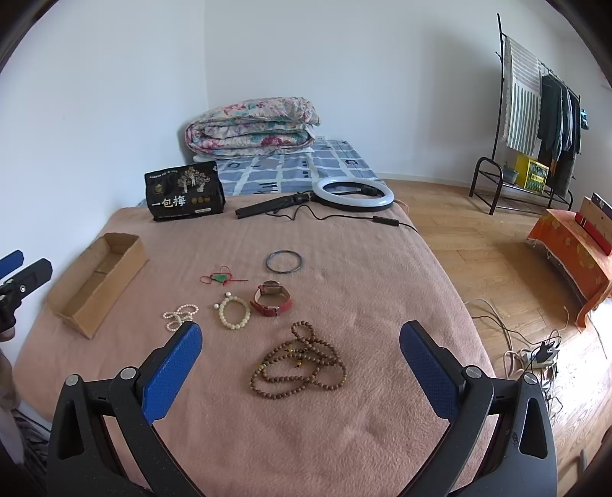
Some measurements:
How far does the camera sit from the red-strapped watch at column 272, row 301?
The camera is 373 mm from the red-strapped watch at column 272, row 301.
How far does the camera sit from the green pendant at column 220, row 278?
The camera is 421 mm from the green pendant at column 220, row 278.
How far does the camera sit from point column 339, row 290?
The camera is 390 mm from point column 339, row 290.
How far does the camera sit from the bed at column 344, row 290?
The camera is 390 mm from the bed at column 344, row 290.
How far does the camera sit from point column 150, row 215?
The camera is 648 mm from point column 150, row 215.
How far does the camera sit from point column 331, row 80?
The camera is 1295 mm from point column 331, row 80.
